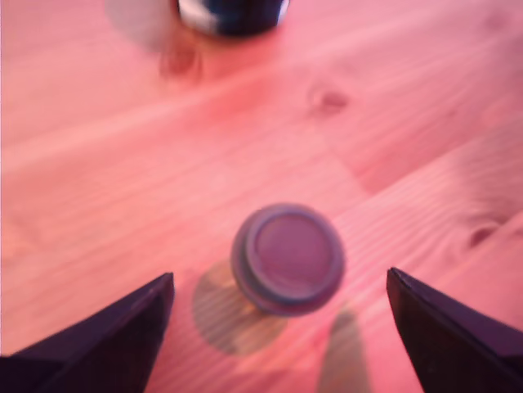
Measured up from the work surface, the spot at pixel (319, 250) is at 1.7 inches.
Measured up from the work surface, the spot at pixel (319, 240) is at 1.7 inches.
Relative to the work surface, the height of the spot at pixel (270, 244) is 1.7 inches.
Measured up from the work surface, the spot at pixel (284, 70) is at 0.0 inches.
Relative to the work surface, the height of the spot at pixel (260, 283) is 1.7 inches.
